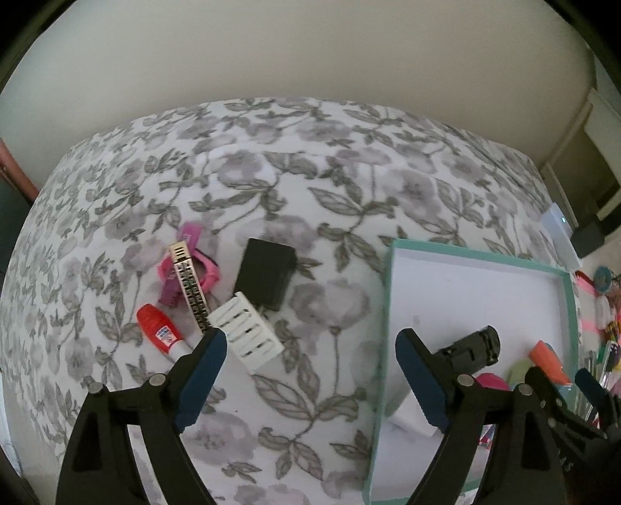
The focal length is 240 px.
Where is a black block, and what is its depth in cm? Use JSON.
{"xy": [266, 274], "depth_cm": 18.4}
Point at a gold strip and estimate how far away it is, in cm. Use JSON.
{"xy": [190, 286], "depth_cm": 17.2}
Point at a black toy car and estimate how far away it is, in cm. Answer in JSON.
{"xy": [472, 348], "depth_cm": 15.4}
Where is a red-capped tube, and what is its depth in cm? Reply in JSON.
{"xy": [159, 330], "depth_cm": 17.1}
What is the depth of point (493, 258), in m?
0.19
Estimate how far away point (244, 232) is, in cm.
22.9
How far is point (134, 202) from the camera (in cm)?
25.3
